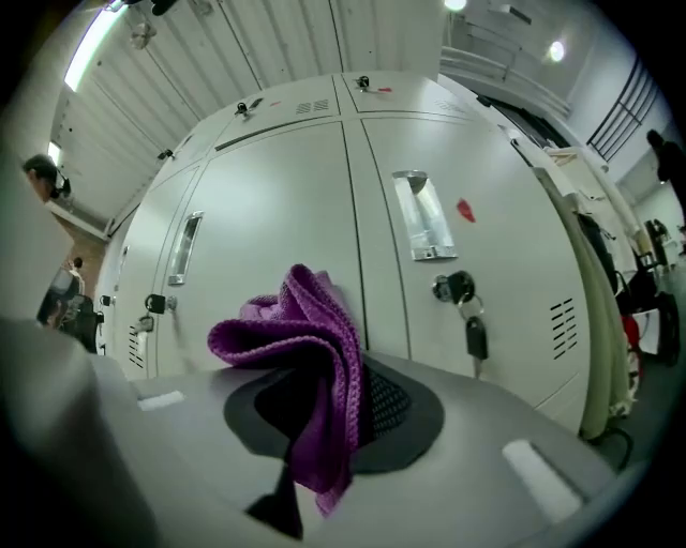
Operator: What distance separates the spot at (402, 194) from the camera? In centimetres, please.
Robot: Approx. 15.1cm.
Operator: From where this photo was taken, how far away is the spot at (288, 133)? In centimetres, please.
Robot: Approx. 21.5cm.
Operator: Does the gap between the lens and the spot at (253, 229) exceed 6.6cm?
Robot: Yes.
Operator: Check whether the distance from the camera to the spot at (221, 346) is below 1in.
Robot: No.
